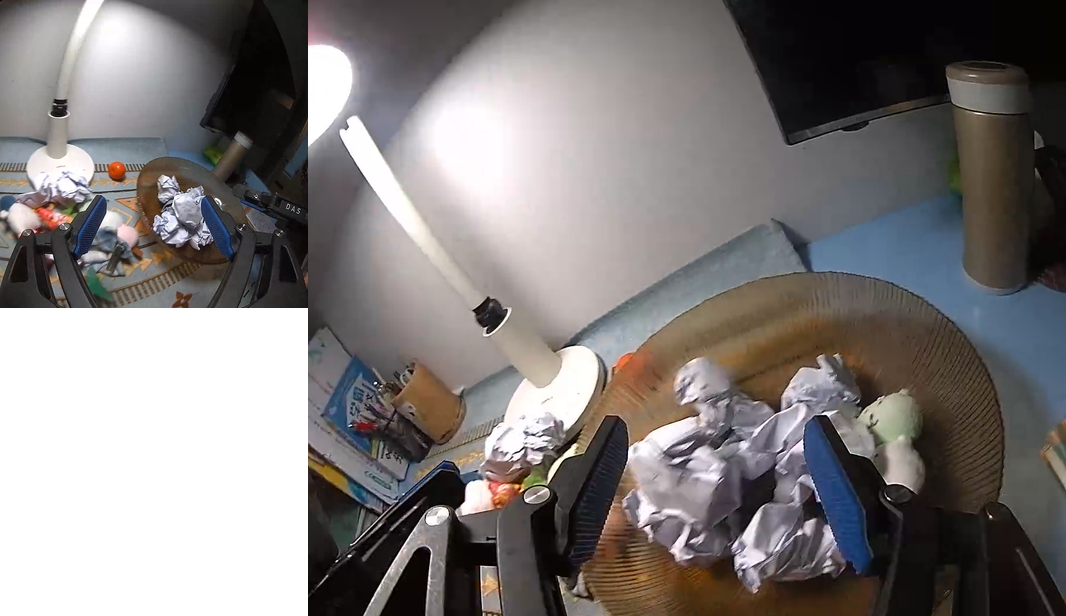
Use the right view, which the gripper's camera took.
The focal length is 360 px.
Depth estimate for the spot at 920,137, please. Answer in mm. 339 mm
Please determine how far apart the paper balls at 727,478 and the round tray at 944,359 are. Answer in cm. 14.6 cm
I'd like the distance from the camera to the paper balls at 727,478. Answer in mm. 186 mm
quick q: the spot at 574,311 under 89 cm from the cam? yes
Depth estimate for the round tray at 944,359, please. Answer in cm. 17.2 cm
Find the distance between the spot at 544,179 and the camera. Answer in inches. 14.2 in
